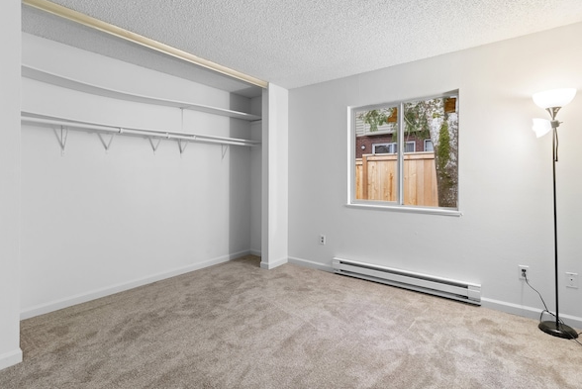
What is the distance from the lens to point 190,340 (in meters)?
2.19

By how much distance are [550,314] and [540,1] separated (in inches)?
92.6

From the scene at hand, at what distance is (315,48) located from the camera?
2811 millimetres

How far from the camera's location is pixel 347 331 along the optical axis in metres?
2.33

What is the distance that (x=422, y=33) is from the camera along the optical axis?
2515 mm

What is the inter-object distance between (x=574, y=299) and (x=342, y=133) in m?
2.56

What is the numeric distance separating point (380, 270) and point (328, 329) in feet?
3.94

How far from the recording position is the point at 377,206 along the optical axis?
135 inches

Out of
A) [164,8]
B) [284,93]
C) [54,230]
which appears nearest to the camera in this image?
[164,8]

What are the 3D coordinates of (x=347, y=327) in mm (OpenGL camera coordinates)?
(444, -1032, -2394)

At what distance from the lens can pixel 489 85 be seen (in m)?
2.71

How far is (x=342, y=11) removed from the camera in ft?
7.22

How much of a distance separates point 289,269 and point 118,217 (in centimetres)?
203

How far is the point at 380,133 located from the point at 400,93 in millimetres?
487

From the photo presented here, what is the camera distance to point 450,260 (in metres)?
2.96

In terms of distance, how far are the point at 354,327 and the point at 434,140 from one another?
203 centimetres

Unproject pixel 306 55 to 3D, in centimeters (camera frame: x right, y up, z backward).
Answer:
(15, 138, -299)

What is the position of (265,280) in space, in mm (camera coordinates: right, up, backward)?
(-283, -967, -3444)

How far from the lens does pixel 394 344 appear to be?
214 centimetres

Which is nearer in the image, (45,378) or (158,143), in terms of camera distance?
(45,378)

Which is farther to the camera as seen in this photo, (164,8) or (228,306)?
(228,306)

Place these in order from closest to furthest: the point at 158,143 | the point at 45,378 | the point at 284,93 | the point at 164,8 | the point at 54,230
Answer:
1. the point at 45,378
2. the point at 164,8
3. the point at 54,230
4. the point at 158,143
5. the point at 284,93

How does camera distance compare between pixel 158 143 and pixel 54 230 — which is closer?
pixel 54 230
